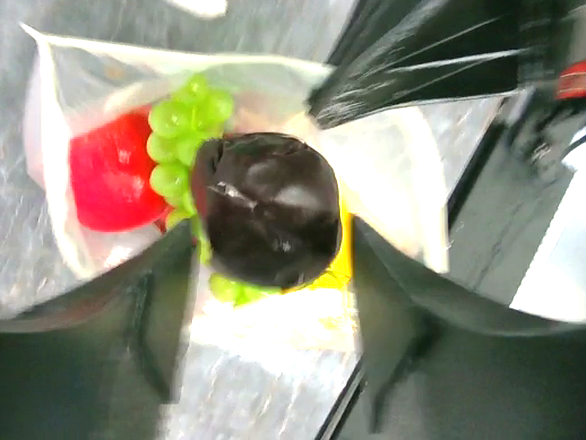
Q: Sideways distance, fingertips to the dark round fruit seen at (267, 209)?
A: Roughly 1 mm to the left for the dark round fruit seen at (267, 209).
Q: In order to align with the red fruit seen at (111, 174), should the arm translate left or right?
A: Left, judging by the image.
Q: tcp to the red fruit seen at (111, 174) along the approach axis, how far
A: Still 63 mm.
